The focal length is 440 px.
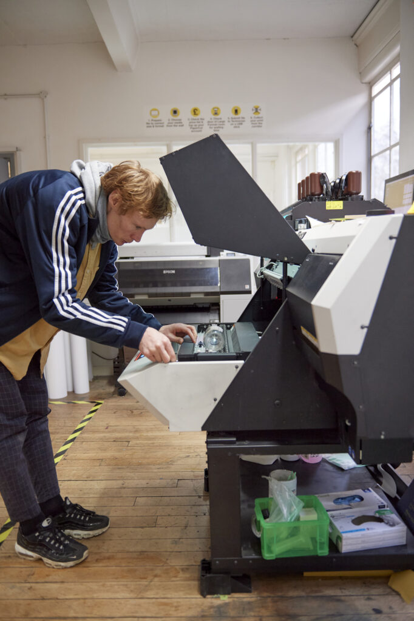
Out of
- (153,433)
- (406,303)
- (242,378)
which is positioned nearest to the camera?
(406,303)

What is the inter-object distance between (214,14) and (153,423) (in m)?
3.47

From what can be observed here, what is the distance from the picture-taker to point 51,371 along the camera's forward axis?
11.1ft

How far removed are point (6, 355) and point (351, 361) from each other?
1.08 m

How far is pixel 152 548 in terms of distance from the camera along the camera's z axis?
1612 mm

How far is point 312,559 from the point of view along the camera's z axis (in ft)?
4.43

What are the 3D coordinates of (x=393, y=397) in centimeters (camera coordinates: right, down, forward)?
(46, 21, 107)

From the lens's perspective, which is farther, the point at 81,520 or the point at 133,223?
the point at 81,520

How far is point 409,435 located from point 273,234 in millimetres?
667

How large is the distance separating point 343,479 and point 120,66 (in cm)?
404

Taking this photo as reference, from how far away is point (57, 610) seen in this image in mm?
1323

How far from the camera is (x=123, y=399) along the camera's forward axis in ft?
11.0

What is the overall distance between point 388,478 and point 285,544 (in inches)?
25.2

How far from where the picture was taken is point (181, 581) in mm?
1433

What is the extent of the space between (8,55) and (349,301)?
4.71 metres

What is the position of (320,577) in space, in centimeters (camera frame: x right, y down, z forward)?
(37, 88, 143)

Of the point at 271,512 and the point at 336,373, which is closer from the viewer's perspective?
the point at 336,373

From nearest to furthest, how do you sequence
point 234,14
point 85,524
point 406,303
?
point 406,303 → point 85,524 → point 234,14

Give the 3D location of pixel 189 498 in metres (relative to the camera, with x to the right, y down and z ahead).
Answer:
(-0.08, 0.84, 1.94)

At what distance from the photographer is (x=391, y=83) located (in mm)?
3775

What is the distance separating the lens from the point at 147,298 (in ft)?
11.2

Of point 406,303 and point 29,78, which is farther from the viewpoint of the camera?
point 29,78

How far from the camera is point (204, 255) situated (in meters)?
3.54
